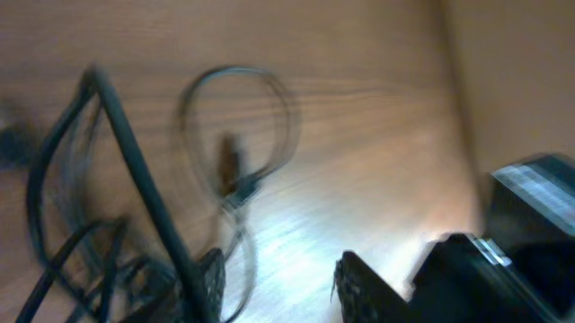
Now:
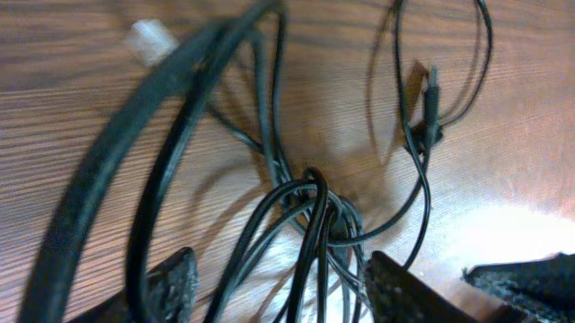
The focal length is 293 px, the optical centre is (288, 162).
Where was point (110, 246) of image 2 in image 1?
out of view
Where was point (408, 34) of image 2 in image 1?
[207, 114]
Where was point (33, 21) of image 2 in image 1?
out of view
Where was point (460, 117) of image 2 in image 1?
[278, 168]
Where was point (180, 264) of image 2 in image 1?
on the gripper
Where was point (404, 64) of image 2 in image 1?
[208, 136]
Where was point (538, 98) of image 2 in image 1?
[355, 142]
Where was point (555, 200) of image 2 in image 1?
[406, 218]
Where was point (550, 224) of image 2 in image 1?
[409, 239]
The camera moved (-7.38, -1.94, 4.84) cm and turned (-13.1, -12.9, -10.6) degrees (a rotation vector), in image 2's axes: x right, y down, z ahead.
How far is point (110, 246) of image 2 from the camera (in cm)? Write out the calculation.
Match in image 1: out of view, so can't triangulate
Depth ≈ 11.2 cm
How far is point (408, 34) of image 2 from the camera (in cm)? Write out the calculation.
Match in image 1: (207, 114)
Lens distortion: small
Without the rotation = (207, 114) rotated by (13.1, 12.9, 10.6) degrees = (288, 35)
Shift in x = 288 − 408 = -120 px
Pixels from centre = 288 − 288 = 0 px
Depth = (focal length × move right − pixels from centre × move ahead) / shift = (293 × (-7.38) − 0 × 4.84) / (-120) = (-2162.34 − 0) / (-120) = -2162.34 / (-120) = 18.0 cm
